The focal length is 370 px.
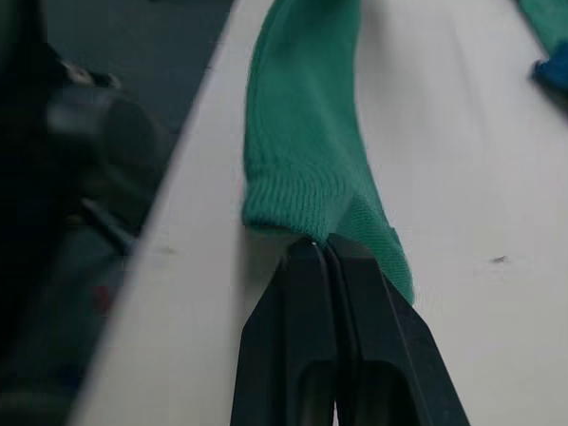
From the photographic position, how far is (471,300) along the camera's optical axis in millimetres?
161

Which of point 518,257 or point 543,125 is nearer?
point 518,257

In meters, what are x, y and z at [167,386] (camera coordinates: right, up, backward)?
(-0.039, -0.058, -0.125)

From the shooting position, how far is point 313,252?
0.257 feet

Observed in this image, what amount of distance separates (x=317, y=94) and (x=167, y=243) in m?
0.09

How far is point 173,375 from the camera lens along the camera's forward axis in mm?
127

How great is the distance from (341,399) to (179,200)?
118 millimetres

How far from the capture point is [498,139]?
0.22 metres

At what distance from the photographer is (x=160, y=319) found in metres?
0.14

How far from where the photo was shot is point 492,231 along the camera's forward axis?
7.21 inches

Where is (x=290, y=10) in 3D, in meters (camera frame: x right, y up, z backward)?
(0.003, 0.087, -0.159)

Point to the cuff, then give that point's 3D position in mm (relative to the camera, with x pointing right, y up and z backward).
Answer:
(300, 205), at (4, 2, -96)

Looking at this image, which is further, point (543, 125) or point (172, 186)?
point (543, 125)

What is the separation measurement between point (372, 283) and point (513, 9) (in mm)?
370

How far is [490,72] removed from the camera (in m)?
0.26

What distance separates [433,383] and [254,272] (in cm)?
10.0

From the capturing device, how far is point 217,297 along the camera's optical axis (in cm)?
14.3

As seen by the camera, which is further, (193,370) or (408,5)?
(408,5)
